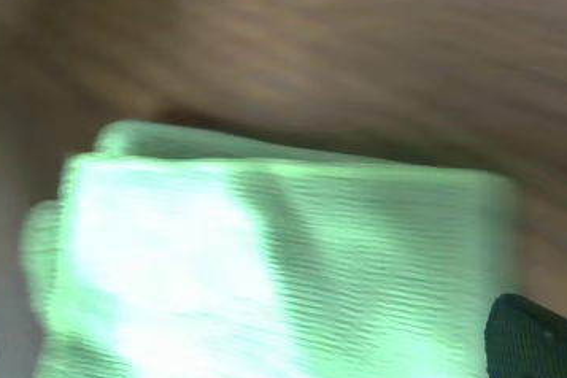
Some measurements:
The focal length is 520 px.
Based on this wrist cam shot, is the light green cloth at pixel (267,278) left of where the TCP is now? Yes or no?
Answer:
No.
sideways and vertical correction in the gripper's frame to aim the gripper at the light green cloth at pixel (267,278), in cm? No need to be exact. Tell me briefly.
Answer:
You'd move 1 cm right and 3 cm down.
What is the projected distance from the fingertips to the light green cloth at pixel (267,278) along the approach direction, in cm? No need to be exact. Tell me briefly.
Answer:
Still 5 cm.
